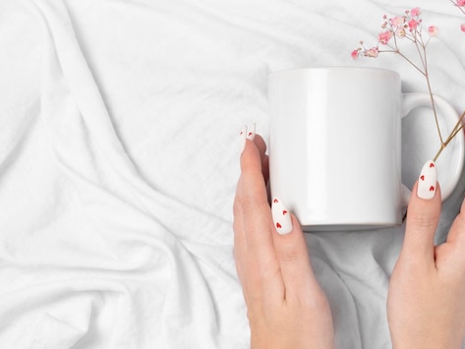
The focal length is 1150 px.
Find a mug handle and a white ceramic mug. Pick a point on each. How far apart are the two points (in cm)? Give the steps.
Mug handle: pixel (452, 146), depth ~ 79.4 cm
White ceramic mug: pixel (349, 145), depth ~ 69.8 cm
Offset across the image ~ 7.5 cm
Depth offset = 79.4 - 69.8 = 9.6 cm
Straight-line distance = sqrt(offset across the image**2 + depth offset**2) = sqrt(7.5**2 + 9.6**2) = 12.2 cm
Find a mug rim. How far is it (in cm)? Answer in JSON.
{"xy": [331, 69], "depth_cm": 69.6}
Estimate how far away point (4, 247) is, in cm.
78.3
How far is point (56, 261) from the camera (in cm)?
78.5
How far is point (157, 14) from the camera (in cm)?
81.3
